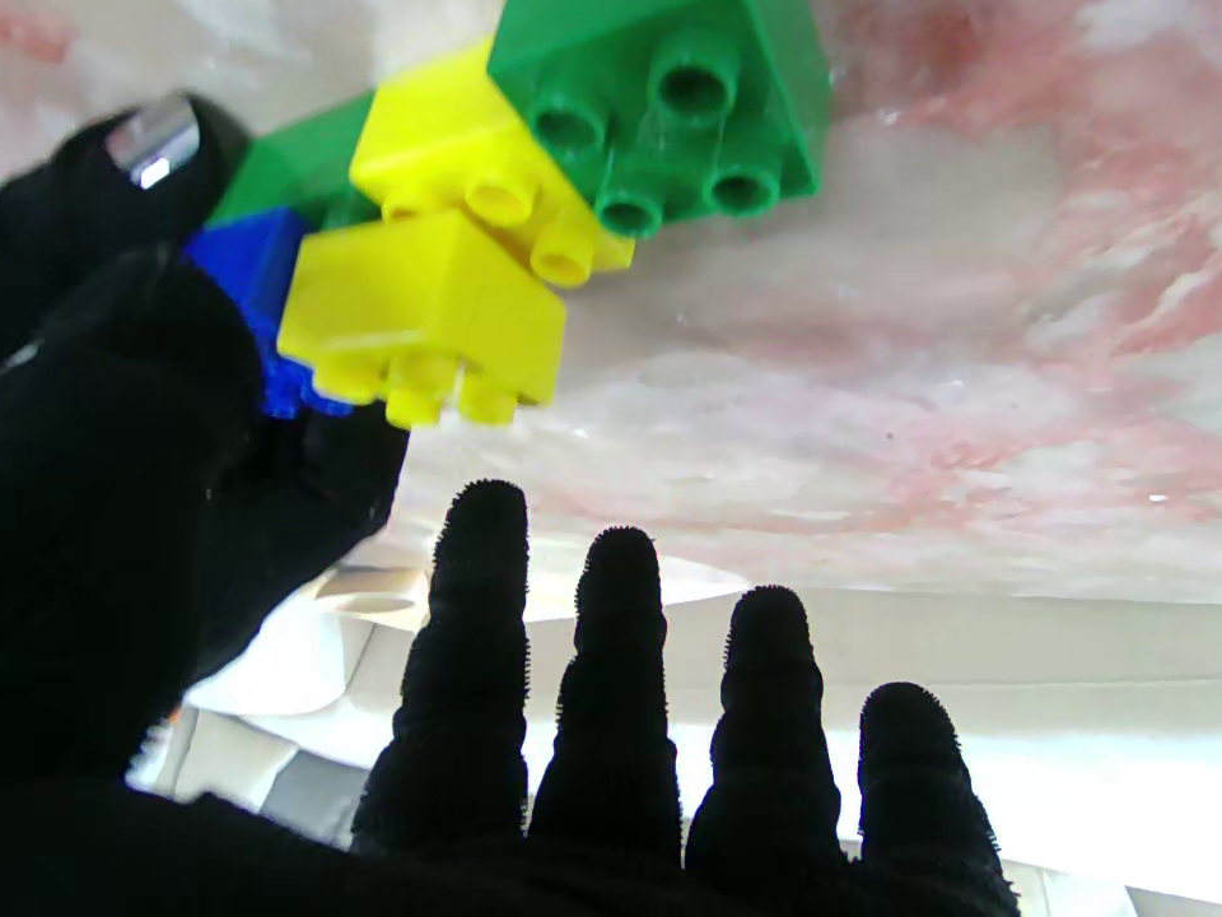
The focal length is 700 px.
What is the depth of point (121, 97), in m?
0.124
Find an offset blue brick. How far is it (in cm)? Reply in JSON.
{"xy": [243, 250], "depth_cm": 11.1}
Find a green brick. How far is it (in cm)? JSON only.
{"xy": [668, 91], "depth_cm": 8.0}
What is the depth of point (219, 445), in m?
0.071
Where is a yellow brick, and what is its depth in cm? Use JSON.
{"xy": [447, 154], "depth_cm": 9.6}
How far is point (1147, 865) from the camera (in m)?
0.286
